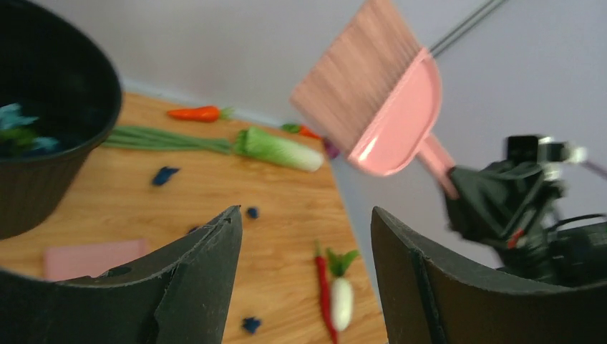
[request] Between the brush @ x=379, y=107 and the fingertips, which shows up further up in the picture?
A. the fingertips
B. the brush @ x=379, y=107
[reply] B
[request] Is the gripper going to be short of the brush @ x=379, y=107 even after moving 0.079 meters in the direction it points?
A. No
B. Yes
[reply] B
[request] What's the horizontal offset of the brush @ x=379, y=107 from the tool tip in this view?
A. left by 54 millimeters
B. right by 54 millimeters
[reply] B
